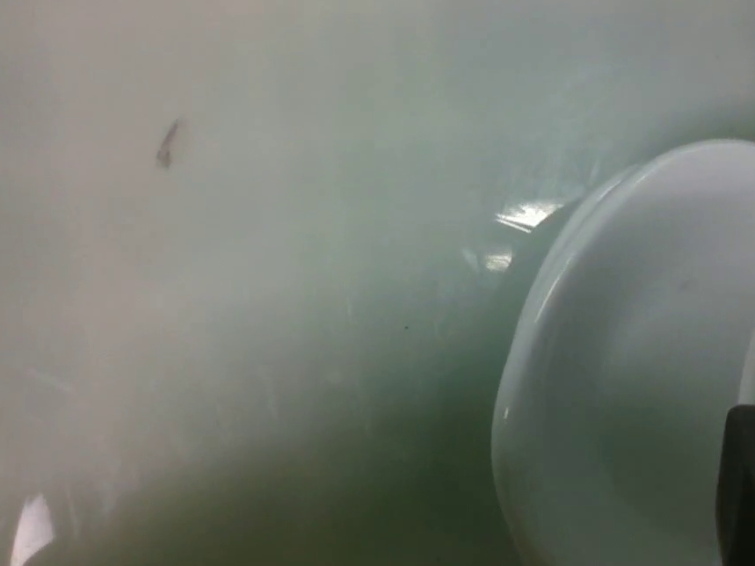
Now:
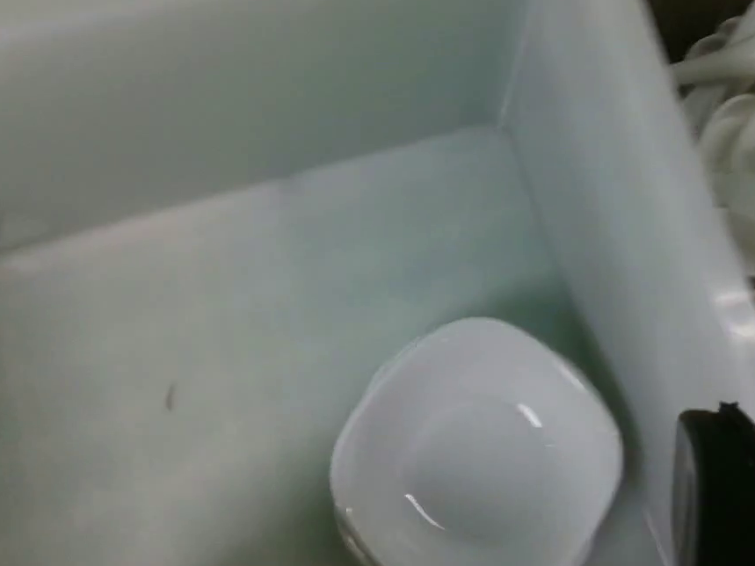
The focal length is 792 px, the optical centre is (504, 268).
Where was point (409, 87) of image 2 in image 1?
out of view
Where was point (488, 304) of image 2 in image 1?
out of view
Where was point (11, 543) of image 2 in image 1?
out of view
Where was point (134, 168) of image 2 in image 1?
out of view
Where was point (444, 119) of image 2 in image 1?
out of view
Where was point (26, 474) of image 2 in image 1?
out of view
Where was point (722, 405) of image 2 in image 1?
on the gripper
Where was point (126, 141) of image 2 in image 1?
out of view
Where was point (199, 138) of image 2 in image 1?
out of view
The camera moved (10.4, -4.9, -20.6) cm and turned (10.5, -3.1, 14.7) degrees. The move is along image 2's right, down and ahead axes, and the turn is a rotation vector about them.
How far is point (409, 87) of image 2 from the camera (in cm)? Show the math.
Match in image 1: out of view, so can't triangulate
Depth ≈ 43.6 cm
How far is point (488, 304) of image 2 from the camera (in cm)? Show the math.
Match in image 1: out of view, so can't triangulate
Depth ≈ 46.6 cm
